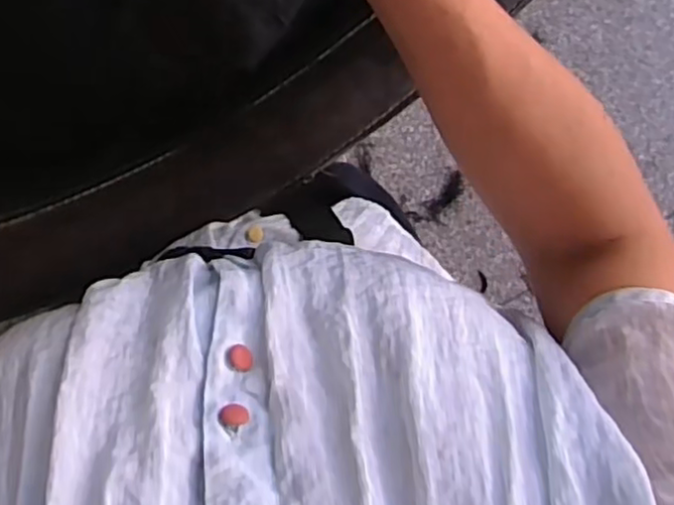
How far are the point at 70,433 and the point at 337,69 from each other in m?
0.271

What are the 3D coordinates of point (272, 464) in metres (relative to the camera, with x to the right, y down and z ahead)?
(-0.022, 0.071, 0.242)

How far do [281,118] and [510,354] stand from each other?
215 millimetres

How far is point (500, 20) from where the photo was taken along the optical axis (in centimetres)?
28.1

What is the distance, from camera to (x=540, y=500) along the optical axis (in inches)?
9.18

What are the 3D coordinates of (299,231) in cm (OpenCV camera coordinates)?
(-2.4, -1.6, 42.8)

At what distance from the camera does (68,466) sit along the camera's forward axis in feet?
0.740

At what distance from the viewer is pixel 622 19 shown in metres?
1.294

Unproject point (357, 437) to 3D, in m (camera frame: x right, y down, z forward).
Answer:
(0.007, 0.062, 0.241)

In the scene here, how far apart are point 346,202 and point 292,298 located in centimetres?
22.2

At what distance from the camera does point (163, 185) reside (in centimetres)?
43.1

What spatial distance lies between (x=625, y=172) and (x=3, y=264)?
0.373 metres

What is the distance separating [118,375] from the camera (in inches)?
10.24

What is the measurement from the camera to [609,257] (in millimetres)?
315

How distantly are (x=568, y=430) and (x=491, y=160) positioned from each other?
0.419 feet

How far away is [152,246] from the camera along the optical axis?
1.433 ft

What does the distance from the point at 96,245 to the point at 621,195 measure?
315 millimetres

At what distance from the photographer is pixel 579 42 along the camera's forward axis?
1294mm
